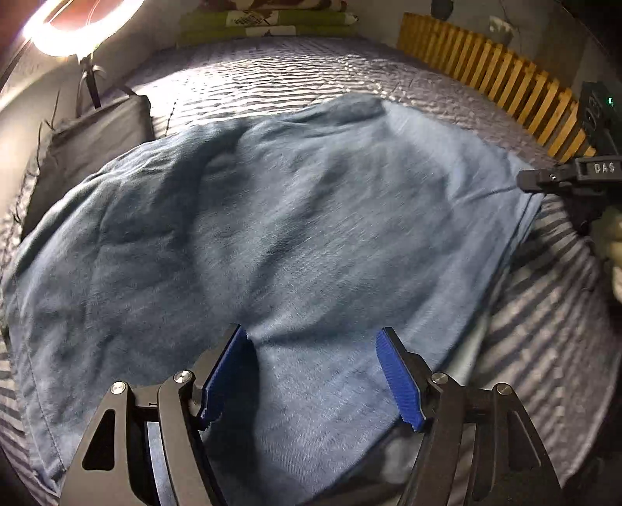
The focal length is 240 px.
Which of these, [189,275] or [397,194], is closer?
[189,275]

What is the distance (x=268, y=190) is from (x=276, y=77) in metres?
0.302

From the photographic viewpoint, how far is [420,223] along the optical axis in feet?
0.532

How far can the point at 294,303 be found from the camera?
13.0 centimetres

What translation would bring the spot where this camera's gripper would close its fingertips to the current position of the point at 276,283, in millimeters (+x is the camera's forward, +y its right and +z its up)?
(3, -20, 23)

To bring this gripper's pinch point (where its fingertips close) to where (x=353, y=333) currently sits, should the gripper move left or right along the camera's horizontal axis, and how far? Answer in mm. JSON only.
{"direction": "right", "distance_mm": 24}

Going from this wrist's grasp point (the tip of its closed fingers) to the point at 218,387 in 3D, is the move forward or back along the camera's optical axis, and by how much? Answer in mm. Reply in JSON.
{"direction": "back", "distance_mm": 56}

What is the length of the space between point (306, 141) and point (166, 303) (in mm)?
168

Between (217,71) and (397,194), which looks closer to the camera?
(397,194)

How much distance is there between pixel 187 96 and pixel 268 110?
171 millimetres

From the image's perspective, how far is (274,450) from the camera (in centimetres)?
9.1

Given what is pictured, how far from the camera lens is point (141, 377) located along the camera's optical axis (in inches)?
3.81

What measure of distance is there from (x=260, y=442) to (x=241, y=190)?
160mm

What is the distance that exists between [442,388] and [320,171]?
157mm

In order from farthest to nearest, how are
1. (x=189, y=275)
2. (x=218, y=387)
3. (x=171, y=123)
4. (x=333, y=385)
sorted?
(x=171, y=123)
(x=189, y=275)
(x=333, y=385)
(x=218, y=387)

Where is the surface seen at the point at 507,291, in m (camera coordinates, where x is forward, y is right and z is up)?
(0.148, 0.161, -0.023)

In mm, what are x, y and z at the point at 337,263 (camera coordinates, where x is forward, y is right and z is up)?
(143, 15, 0)

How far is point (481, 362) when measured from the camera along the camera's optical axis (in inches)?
4.80

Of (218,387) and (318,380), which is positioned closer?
(218,387)

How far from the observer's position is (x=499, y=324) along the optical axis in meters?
0.135

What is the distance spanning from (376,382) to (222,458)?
0.089 meters

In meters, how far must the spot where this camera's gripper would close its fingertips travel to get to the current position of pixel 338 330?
0.015

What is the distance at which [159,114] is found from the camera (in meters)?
0.245

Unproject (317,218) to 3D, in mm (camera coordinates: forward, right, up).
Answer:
(155, 4, 29)

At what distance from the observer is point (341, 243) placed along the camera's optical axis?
0.149 m

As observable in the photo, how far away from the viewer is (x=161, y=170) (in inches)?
5.83

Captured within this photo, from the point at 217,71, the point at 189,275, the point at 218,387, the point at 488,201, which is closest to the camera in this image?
the point at 218,387
